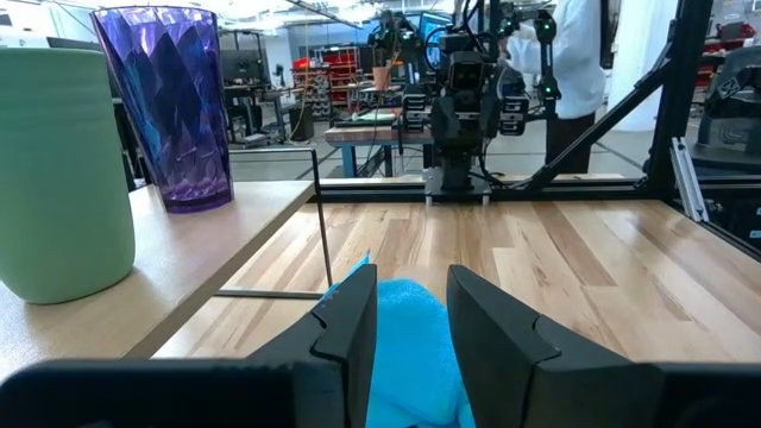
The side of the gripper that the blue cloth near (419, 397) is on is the right.
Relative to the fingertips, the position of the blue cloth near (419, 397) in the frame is lower.
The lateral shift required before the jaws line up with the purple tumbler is 0.177 meters to the left.
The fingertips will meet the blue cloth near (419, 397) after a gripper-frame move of 0.016 meters to the right, 0.168 meters down and 0.126 meters forward.
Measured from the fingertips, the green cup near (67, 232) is 0.188 meters away.
